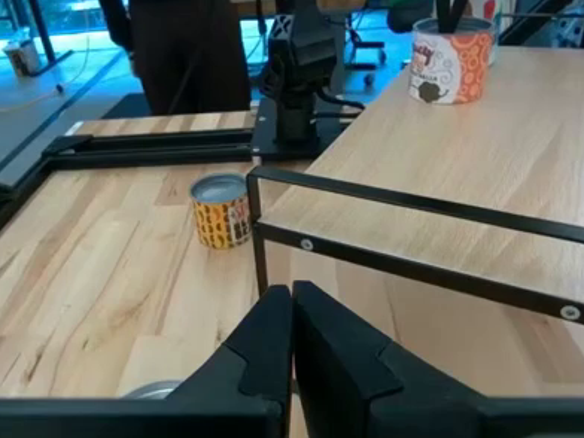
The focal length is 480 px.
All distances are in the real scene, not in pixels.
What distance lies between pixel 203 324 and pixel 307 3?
39.2 centimetres

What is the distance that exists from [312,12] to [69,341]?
0.45 metres

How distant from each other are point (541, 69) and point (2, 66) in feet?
15.34

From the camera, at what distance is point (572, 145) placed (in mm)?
351

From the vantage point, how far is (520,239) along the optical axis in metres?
0.26

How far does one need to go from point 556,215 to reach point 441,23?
0.20m

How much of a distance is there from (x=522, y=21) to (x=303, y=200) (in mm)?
408

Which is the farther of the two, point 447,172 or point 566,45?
point 566,45

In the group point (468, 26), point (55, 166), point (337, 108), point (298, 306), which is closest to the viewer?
point (298, 306)

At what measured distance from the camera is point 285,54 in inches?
22.86

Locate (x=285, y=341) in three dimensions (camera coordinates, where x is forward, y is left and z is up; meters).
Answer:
(0.076, 0.001, -0.019)

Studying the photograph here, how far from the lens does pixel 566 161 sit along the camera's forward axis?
1.086 feet

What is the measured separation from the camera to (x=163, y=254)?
504 mm

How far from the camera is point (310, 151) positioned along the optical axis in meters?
0.65

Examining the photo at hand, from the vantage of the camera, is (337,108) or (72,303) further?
(337,108)

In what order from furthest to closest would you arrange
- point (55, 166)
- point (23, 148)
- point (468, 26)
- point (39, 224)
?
point (23, 148) > point (55, 166) > point (39, 224) > point (468, 26)

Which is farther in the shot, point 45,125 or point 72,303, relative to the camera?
point 45,125

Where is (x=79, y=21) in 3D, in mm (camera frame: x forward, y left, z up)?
(3928, 1808, 1682)

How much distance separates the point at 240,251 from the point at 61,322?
0.610 ft

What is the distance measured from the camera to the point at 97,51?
405.8cm

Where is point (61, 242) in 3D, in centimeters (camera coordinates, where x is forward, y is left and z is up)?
(52.6, 26.3, -2.6)

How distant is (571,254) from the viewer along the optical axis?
0.25 meters

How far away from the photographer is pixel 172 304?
1.437 feet
